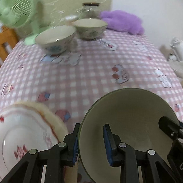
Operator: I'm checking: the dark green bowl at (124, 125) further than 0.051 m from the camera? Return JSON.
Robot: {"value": true}
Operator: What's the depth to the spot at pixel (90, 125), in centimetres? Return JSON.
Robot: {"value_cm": 9.9}
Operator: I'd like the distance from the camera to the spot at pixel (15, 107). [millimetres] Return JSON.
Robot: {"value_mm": 130}
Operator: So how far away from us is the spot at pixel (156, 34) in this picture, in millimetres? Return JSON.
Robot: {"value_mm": 478}
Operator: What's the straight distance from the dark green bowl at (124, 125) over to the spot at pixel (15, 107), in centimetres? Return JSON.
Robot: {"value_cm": 18.0}
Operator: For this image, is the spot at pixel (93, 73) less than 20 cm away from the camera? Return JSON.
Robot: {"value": false}
